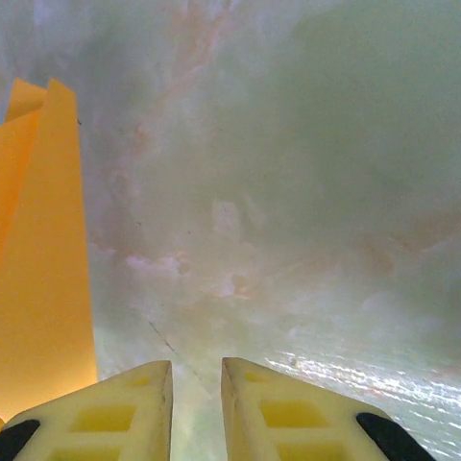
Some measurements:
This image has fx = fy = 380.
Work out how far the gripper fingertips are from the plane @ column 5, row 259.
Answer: The plane @ column 5, row 259 is 7.2 cm away.
